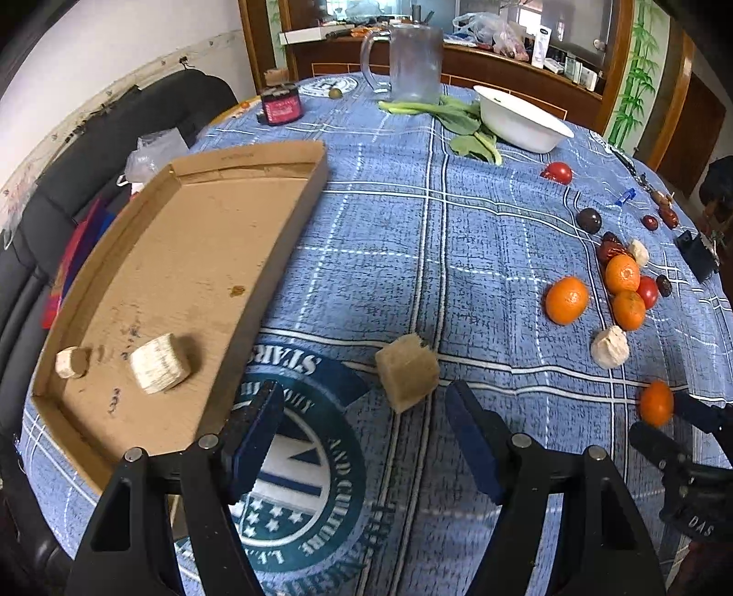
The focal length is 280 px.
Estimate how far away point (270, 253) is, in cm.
15.1
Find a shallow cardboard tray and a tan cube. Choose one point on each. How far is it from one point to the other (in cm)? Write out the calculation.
Shallow cardboard tray: pixel (292, 219), depth ≈ 17.4 cm
Tan cube: pixel (407, 372), depth ≈ 12.4 cm
Offset in the image plane ≈ 11.0 cm
Depth offset = 17.4 − 12.4 = 5.0 cm
Straight-line distance = √(offset in the image plane² + depth offset²) = √(11.0² + 5.0²) = 12.1 cm
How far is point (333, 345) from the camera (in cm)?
16.0
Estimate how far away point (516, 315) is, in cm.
16.5
